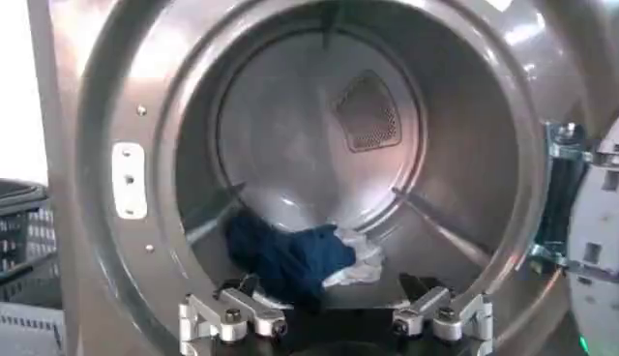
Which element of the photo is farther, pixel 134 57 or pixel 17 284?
pixel 17 284

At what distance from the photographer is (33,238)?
0.443 ft

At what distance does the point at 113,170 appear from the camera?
4.8cm

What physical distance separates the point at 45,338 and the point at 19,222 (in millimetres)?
62

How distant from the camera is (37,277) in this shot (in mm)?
113

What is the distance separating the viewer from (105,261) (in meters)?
0.049

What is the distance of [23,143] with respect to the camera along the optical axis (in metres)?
0.131

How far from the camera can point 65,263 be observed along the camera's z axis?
5.0 centimetres

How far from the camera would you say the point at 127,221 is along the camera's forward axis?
0.162 feet

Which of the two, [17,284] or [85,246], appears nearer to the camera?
[85,246]

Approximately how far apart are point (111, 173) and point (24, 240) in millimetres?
124

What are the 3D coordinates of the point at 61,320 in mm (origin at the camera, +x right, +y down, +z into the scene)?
(-69, 40, 89)

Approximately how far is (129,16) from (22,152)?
0.130m

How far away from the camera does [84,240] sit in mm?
47

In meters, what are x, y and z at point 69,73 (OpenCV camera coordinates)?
(-0.032, -0.014, 0.043)

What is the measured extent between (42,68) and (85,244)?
26 millimetres

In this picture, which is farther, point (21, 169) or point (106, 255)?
point (21, 169)
